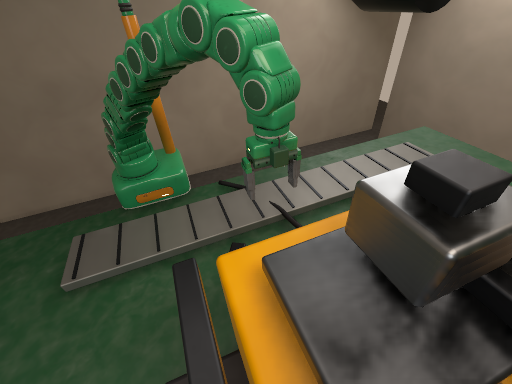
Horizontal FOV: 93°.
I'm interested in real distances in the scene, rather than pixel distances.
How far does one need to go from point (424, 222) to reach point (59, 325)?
3.039ft

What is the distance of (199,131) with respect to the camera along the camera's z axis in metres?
2.366

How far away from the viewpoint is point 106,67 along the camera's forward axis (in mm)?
1820

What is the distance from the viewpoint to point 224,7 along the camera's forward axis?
0.366 meters

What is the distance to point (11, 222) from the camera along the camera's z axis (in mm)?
2164

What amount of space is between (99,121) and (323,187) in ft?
6.324

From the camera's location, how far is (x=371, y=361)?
0.241 metres

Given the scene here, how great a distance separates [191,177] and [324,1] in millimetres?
2026

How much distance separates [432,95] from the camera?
223.5cm

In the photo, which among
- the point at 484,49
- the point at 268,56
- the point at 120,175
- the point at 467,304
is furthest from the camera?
the point at 484,49

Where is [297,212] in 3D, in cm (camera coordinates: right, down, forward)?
(16.7, 8.2, 97.6)

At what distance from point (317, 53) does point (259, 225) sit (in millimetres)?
2133

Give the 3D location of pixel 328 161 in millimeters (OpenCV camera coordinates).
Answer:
(384, -162, 1289)

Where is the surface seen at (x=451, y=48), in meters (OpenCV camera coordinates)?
(1.605, -1.178, 1.995)

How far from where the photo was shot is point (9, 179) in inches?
78.70

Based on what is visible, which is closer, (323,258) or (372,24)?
(323,258)

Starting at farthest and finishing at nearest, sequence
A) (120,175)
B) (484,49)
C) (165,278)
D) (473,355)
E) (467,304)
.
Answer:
(484,49)
(120,175)
(165,278)
(467,304)
(473,355)

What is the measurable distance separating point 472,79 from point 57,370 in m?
2.893

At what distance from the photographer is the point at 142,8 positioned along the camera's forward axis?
5.603ft

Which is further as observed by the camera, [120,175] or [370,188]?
[120,175]

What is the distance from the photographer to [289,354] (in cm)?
29.3

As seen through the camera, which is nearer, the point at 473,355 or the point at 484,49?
the point at 473,355

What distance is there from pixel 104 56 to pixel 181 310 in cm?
215.2
